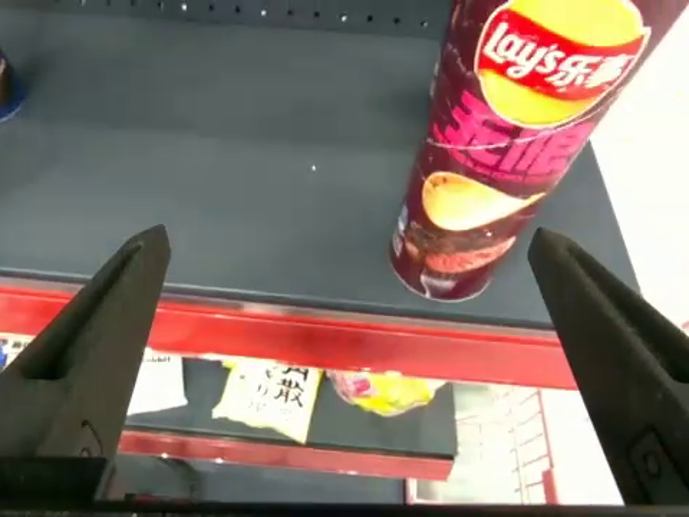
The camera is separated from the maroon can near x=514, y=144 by 0.179 m.
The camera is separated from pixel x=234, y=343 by 0.285 m.
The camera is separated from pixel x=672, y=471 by 0.077 m.
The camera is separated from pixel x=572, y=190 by 0.346 m.
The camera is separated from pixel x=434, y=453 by 0.636 m.
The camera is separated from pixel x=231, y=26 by 0.436 m.
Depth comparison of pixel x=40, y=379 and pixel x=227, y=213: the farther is pixel x=227, y=213.
